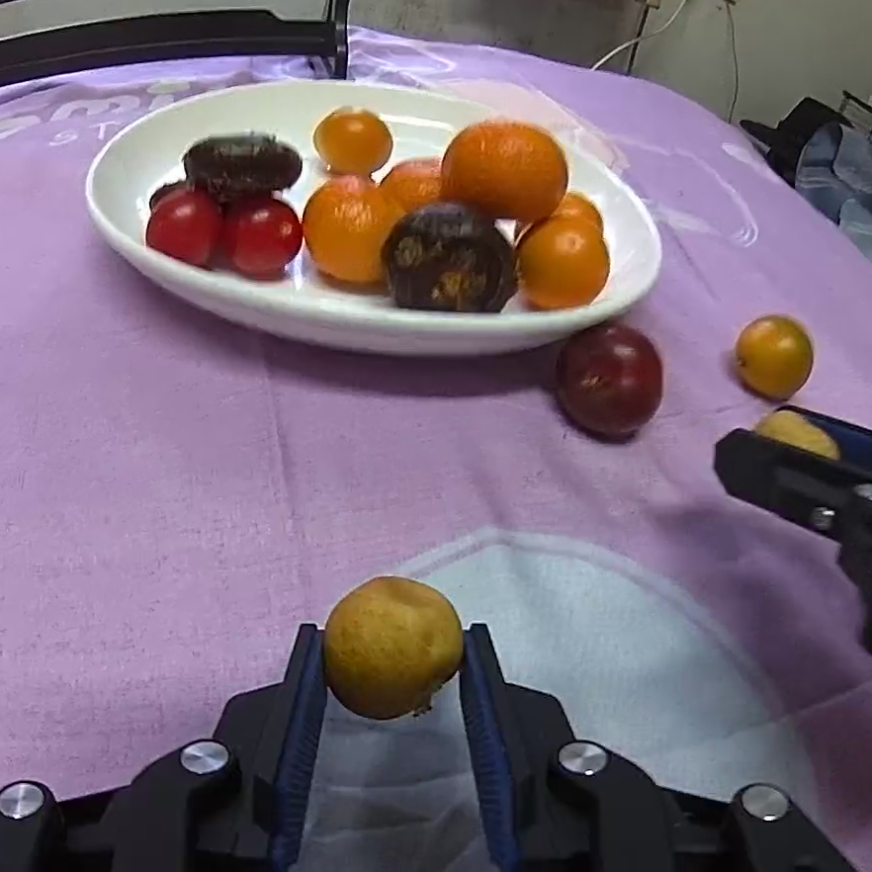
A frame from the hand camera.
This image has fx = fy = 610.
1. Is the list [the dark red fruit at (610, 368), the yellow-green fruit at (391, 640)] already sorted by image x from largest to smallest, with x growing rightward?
Yes.
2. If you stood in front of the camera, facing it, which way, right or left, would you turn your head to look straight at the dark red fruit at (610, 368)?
Left.
